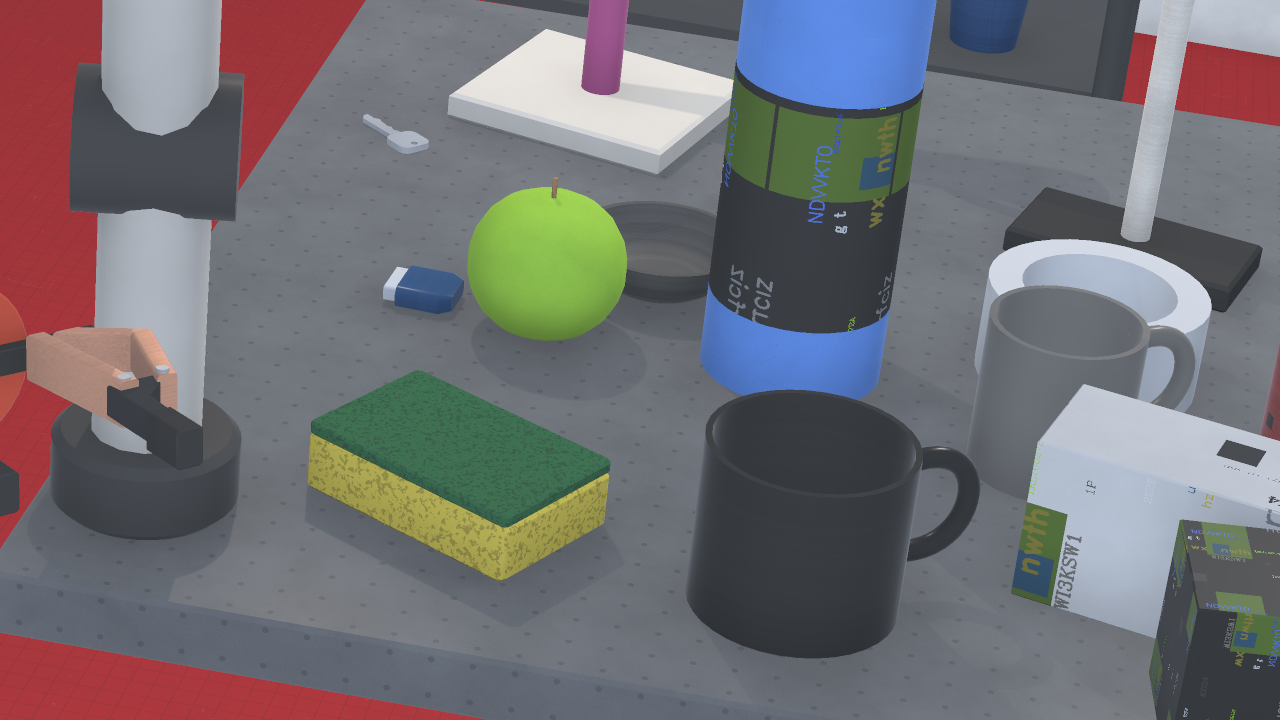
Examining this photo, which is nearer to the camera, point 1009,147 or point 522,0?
point 1009,147

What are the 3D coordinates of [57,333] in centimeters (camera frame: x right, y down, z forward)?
(-20.3, -0.9, 118.0)

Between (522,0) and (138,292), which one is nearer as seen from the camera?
(138,292)

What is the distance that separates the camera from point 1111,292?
5.535 ft

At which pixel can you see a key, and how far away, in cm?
(398, 138), 182.7 cm

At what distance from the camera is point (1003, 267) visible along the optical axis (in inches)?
65.21

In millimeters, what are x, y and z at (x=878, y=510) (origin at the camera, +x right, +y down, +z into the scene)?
(98, 62, 1389)

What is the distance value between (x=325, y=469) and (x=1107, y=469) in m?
0.339

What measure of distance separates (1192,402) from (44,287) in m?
1.837

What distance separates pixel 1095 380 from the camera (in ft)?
4.991

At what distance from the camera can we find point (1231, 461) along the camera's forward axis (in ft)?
4.729

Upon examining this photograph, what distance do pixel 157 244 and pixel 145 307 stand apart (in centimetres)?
3.0

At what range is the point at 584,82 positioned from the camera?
6.170 ft

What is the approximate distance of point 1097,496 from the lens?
1.439 meters

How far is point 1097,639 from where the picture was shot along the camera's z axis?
4.757ft

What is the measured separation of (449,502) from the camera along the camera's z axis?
144.4cm

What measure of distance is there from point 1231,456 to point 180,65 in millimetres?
473

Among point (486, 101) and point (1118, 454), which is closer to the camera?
point (1118, 454)
